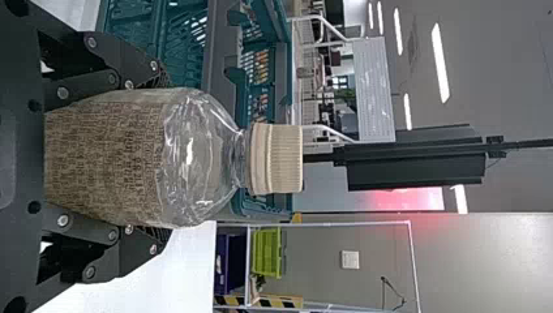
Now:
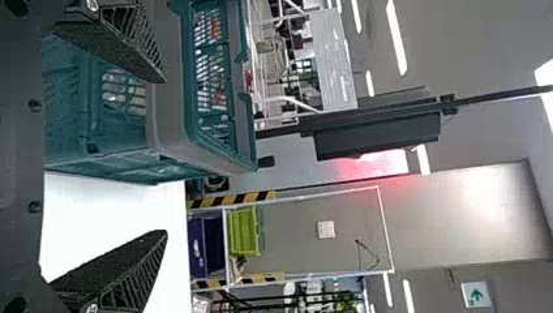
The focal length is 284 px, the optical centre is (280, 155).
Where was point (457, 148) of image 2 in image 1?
[499, 186]
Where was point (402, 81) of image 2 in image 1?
[443, 108]
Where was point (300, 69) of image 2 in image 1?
[336, 85]
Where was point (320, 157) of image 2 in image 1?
[351, 187]
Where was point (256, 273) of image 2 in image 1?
[274, 295]
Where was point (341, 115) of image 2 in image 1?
[377, 147]
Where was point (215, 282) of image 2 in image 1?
[233, 298]
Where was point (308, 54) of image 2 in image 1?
[345, 71]
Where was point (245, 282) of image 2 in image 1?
[263, 304]
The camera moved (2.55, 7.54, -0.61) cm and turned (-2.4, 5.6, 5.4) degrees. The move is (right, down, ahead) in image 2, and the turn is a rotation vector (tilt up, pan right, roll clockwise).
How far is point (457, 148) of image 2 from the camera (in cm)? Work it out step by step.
Same point in image 1: (499, 186)
Lens distortion: small
With the camera's turn undone = (499, 186) rotated by (2.4, -5.6, -5.4) degrees = (459, 154)
Disparity in y = 154 − 148 = 6 px, too small to triangulate
Depth by eye ≈ 309.0 cm
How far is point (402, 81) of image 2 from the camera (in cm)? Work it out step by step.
Same point in image 1: (443, 108)
Lens distortion: small
With the camera's turn undone = (443, 108) rotated by (2.4, -5.6, -5.4) degrees = (404, 85)
Disparity in y = 85 − 81 = 4 px, too small to triangulate
Depth by eye ≈ 454.2 cm
